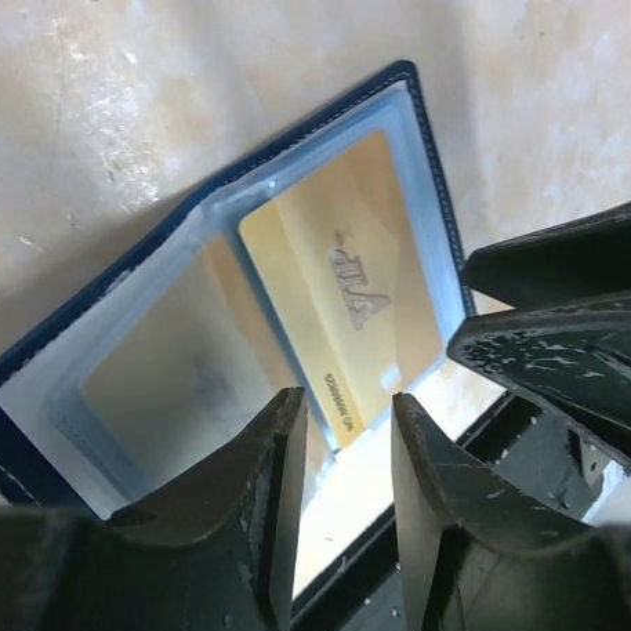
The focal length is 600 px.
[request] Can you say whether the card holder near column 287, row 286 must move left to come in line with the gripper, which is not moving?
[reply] No
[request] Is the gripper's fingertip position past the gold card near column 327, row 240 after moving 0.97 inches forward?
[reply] No
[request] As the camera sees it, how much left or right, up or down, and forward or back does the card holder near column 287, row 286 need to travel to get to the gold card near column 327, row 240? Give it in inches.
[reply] Right by 0.4 inches, up by 0.5 inches and forward by 0.2 inches
